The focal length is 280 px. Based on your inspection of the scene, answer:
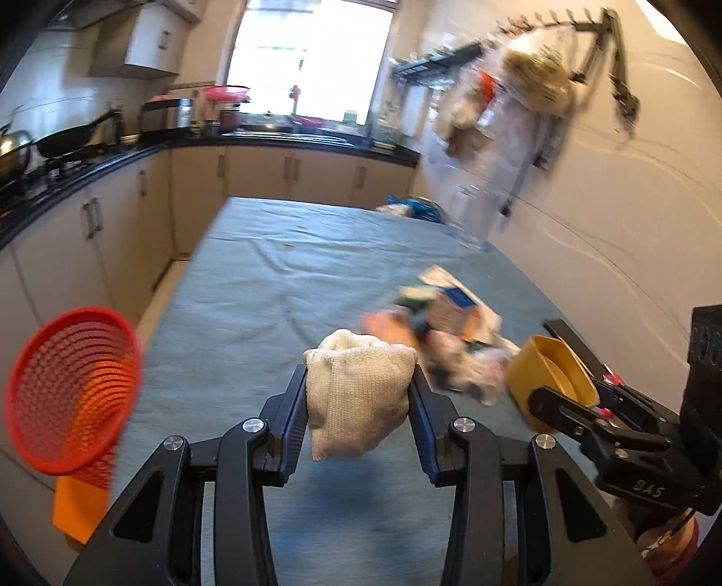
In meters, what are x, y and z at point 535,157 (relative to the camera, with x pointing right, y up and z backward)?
(0.551, 0.445, -0.650)

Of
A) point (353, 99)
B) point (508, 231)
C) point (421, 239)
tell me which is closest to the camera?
point (421, 239)

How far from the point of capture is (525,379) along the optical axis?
0.142 meters

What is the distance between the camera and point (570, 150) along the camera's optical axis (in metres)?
0.531

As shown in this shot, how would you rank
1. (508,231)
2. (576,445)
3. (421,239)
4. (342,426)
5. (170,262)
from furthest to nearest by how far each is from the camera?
(170,262) → (508,231) → (421,239) → (576,445) → (342,426)

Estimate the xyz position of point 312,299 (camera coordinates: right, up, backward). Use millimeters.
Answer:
(-58, 1, -343)

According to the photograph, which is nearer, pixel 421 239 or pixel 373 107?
pixel 421 239

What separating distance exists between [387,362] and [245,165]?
5.076 ft

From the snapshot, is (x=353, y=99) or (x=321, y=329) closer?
(x=321, y=329)

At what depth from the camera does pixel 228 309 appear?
29.2cm

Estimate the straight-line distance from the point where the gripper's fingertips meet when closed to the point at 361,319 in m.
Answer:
0.204

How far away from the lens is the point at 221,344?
0.249m

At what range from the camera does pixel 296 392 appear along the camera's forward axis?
0.097 metres

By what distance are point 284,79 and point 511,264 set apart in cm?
194.1

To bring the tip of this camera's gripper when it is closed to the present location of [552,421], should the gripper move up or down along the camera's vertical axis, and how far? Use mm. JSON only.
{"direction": "down", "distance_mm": 32}

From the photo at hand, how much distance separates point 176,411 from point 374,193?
5.138ft

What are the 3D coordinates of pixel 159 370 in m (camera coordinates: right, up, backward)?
(-0.183, -0.065, -0.200)

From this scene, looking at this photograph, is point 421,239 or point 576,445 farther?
point 421,239

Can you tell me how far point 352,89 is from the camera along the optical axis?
1.613 meters

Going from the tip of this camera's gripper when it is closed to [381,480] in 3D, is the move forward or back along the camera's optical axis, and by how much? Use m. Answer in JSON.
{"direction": "forward", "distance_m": 0.048}

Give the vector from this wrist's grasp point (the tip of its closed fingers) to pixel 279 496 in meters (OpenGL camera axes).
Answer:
(-0.055, -0.102, -0.022)

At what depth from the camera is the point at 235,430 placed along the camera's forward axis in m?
0.073

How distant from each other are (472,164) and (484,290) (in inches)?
31.27

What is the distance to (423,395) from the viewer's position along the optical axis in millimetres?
95

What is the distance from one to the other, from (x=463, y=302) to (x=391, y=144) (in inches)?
72.13

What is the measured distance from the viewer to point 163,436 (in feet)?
0.511

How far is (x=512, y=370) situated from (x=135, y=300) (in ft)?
4.759
